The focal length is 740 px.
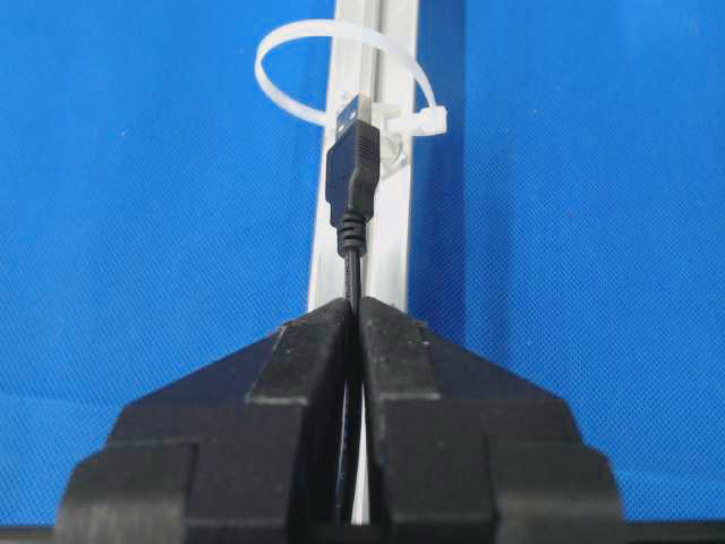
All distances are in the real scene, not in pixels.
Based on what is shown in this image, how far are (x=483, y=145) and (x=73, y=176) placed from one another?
14.8 centimetres

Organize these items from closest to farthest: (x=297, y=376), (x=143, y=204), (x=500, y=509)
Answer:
(x=500, y=509) < (x=297, y=376) < (x=143, y=204)

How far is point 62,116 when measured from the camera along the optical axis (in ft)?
0.883

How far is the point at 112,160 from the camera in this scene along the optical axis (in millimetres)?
263

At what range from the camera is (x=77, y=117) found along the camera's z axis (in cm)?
26.9

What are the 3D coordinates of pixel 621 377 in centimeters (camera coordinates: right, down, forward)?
(8.6, 3.1, 24.0)

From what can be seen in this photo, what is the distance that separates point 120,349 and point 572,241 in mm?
158

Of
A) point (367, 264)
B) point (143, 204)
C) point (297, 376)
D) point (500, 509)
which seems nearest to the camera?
point (500, 509)

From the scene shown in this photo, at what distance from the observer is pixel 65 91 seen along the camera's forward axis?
0.898ft

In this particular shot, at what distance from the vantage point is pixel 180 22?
0.952ft

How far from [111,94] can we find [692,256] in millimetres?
219

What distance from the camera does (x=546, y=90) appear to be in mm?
287

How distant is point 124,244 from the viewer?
24.9cm

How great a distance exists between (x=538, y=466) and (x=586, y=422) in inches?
6.57

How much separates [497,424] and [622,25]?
267 mm

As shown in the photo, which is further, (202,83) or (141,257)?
(202,83)

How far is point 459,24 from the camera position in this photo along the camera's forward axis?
29.8 centimetres

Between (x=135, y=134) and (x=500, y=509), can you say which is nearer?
(x=500, y=509)

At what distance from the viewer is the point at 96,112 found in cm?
27.1

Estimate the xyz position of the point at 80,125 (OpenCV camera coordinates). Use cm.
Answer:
(-10.1, -5.7, 26.8)

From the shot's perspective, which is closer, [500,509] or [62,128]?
[500,509]

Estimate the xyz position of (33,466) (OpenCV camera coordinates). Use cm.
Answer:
(-9.6, 5.4, 21.8)
